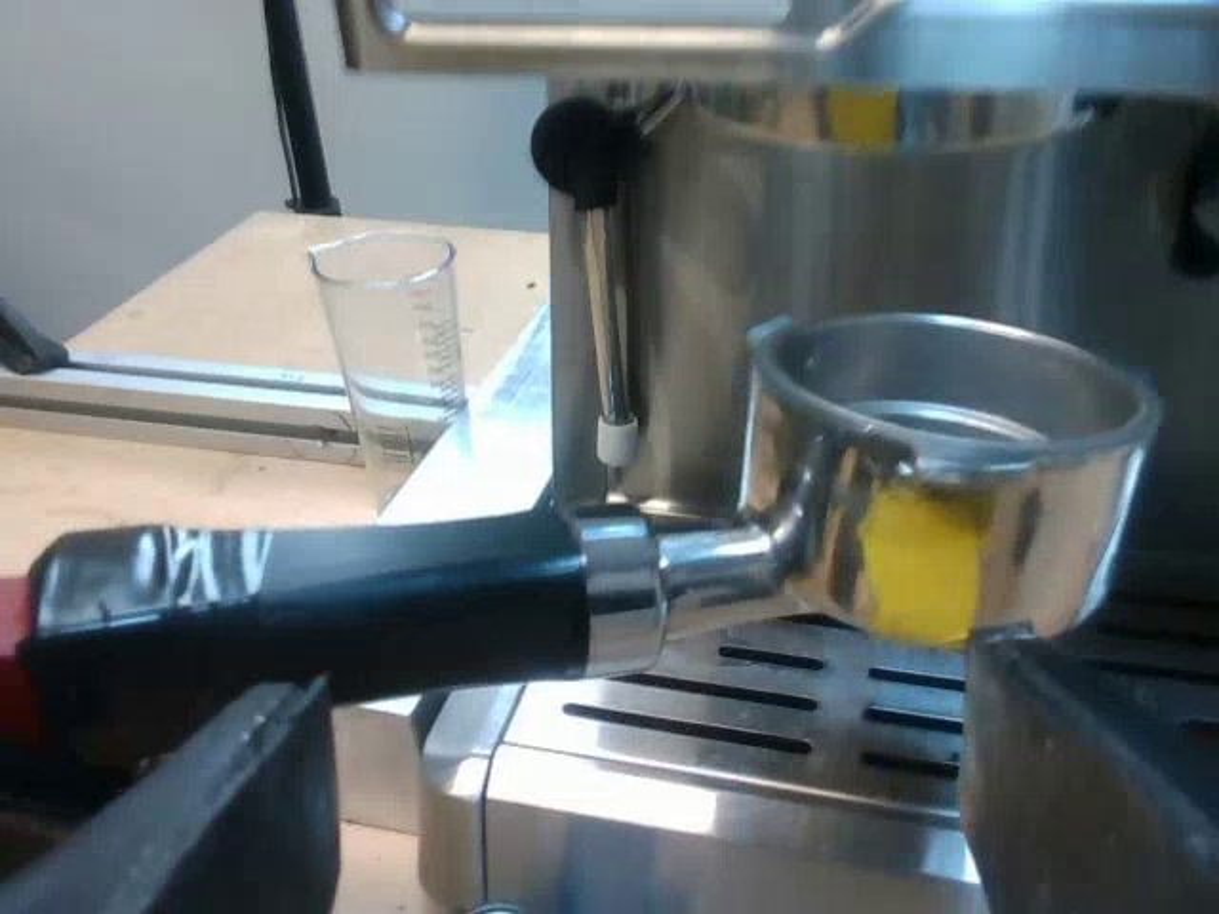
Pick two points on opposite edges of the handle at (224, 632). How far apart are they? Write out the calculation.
Physical span ≈ 7.2 cm
Opposite edges: (17, 654), (586, 595)
Apparent span = √((586 − 17)² + (654 − 595)²) = 572 px
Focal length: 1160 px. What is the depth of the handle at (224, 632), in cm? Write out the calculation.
Distance from the camera = focal length × physical span / apparent span = 1160 × 7.2 / 572 = 14.6 cm
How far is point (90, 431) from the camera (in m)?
0.55
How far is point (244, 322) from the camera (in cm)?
65.2
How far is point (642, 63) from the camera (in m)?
0.20
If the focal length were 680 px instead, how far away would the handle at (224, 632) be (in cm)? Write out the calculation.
Distance from the camera = focal length × physical span / apparent span = 680 × 7.2 / 572 = 8.6 cm
